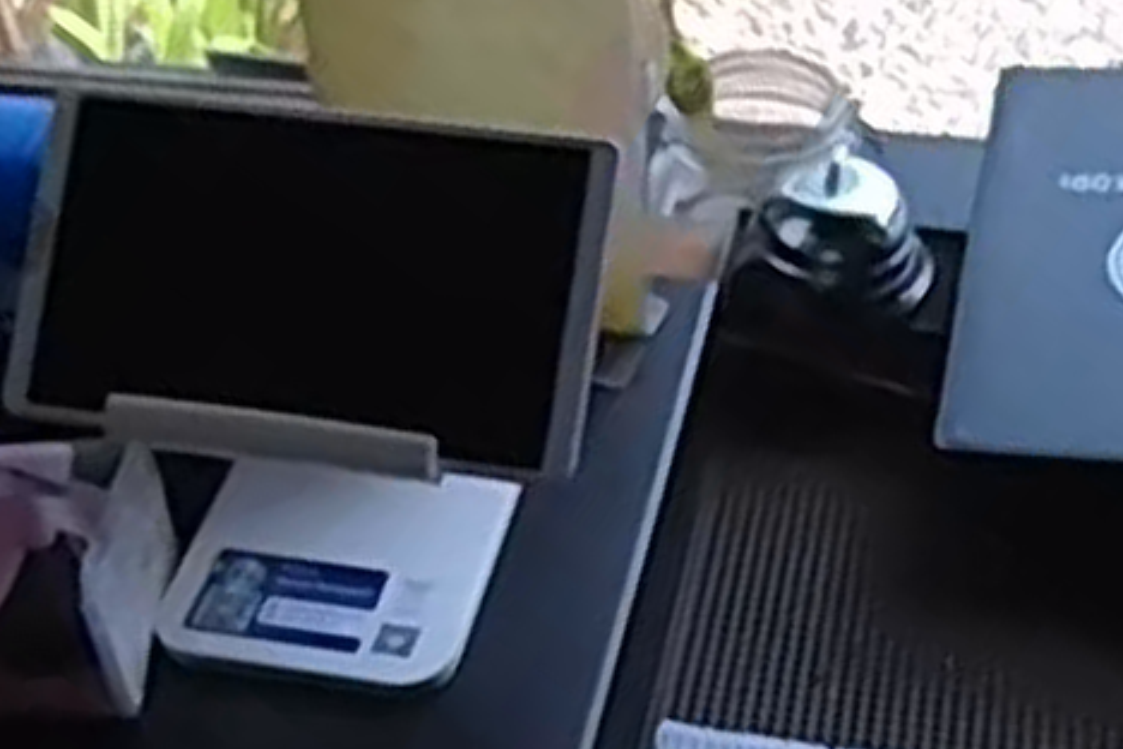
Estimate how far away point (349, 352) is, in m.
0.602
